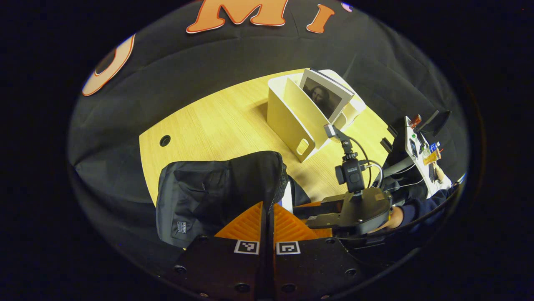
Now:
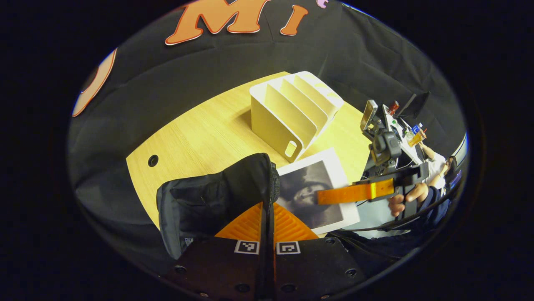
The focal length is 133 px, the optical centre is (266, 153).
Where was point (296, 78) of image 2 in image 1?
[319, 76]
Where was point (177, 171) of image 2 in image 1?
[187, 153]
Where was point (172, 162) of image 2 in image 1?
[183, 144]
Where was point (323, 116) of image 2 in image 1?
[342, 119]
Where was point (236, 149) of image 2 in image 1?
[248, 139]
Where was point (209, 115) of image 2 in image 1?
[227, 103]
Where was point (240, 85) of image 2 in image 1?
[262, 77]
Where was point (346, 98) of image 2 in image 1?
[369, 103]
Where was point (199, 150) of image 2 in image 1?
[211, 136]
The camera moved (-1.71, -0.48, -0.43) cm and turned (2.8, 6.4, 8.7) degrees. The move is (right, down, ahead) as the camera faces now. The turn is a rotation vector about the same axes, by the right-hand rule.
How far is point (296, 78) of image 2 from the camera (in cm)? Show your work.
In image 1: (319, 76)
Lens distortion: too large to triangulate
Depth ≈ 49.4 cm
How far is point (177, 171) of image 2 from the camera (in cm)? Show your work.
In image 1: (187, 153)
Lens distortion: too large to triangulate
Depth ≈ 41.2 cm
